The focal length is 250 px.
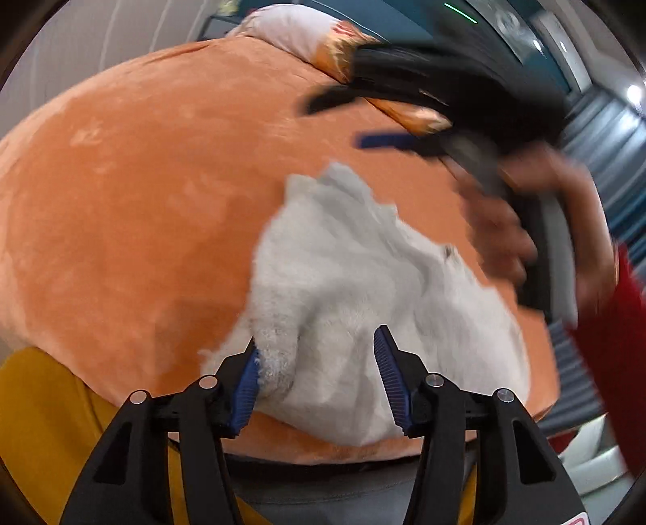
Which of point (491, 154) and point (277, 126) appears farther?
point (277, 126)

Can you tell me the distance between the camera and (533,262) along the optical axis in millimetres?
101

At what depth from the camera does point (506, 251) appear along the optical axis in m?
0.113

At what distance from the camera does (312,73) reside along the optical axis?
647mm

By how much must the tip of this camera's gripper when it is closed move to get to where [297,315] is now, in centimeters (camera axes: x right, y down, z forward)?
(-1.5, -1.0, 0.7)

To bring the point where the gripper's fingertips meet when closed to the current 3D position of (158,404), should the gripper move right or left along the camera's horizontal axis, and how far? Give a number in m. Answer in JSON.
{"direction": "left", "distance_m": 0.058}

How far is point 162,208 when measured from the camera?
16.2 cm

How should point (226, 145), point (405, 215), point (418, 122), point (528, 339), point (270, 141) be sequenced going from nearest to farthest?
point (226, 145) < point (270, 141) < point (405, 215) < point (528, 339) < point (418, 122)

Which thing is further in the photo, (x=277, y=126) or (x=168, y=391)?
(x=277, y=126)

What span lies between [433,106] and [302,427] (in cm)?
20.8

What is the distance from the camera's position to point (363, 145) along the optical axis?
210 millimetres

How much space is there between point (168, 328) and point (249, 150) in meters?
0.216

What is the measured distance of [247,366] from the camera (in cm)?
8.9

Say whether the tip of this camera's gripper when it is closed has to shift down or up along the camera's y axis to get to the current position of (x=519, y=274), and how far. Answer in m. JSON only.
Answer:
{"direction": "up", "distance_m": 0.032}

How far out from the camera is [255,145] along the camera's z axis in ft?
0.876

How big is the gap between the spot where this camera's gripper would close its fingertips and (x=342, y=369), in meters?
0.038

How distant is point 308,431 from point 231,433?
9.8 cm

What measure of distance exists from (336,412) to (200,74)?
51.1 cm

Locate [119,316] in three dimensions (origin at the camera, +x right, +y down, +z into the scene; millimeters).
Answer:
(-126, 28, 113)

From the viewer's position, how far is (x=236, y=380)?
0.259 feet

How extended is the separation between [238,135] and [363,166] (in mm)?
228

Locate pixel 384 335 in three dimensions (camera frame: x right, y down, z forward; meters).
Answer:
(0.028, 0.030, 0.111)

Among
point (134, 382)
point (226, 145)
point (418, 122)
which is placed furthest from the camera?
point (418, 122)

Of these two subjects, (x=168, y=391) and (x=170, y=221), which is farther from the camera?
(x=170, y=221)

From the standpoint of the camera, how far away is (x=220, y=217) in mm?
191

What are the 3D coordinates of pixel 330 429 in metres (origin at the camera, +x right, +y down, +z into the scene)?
(0.004, 0.102, 0.137)

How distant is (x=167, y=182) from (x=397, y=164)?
1.577ft
